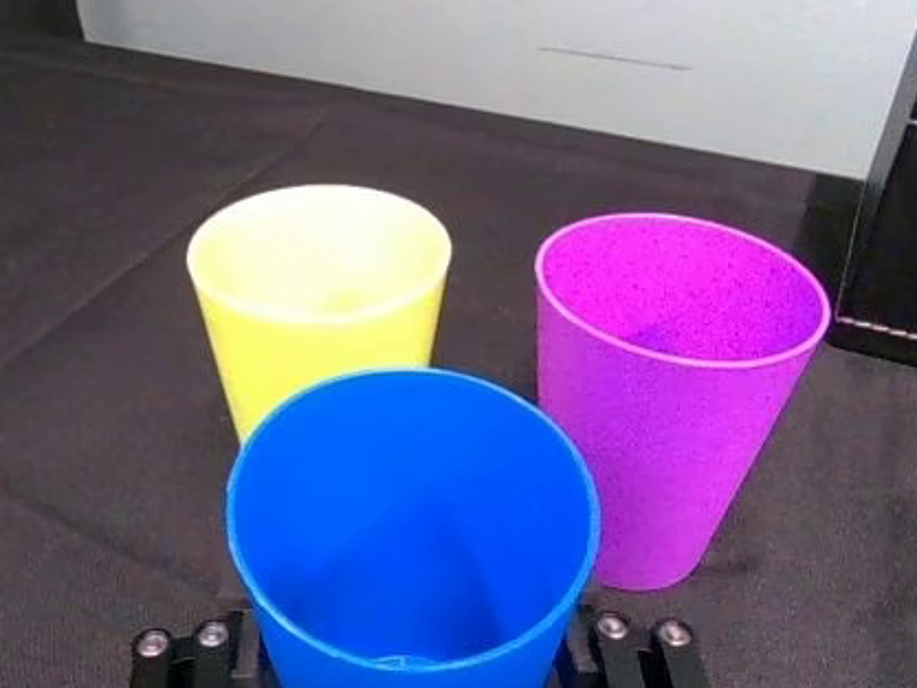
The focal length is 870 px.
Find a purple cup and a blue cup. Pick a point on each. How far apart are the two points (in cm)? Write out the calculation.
Purple cup: pixel (680, 326), depth: about 23.0 cm
Blue cup: pixel (412, 513), depth: about 18.2 cm
Difference in the image plane: about 8.4 cm
Depth difference = 23.0 - 18.2 = 4.8 cm
Total distance = sqrt(difference in the image plane^2 + depth difference^2) = sqrt(8.4^2 + 4.8^2) = 9.7 cm
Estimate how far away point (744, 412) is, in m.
0.177
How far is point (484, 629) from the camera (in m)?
0.186
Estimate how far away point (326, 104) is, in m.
0.503
